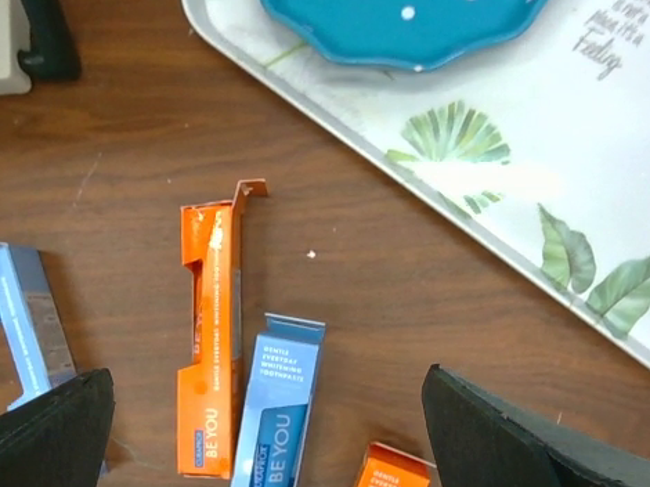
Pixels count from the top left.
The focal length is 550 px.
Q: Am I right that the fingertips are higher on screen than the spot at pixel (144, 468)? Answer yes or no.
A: Yes.
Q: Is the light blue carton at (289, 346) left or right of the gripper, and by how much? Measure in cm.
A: Probably 1.2 centimeters to the right.
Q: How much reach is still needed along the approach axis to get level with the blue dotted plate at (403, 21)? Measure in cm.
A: Roughly 25.0 centimeters ahead of the tips.
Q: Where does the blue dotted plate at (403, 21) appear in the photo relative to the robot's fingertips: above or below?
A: In the photo, the blue dotted plate at (403, 21) is above the robot's fingertips.
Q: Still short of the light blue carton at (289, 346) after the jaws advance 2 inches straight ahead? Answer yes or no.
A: yes
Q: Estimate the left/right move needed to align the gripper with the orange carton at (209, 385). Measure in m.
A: Estimate: 0.034 meters to the left.
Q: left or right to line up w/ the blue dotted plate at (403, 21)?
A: I'm going with right.
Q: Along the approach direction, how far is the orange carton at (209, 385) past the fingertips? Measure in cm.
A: About 8.8 centimeters along the axis.
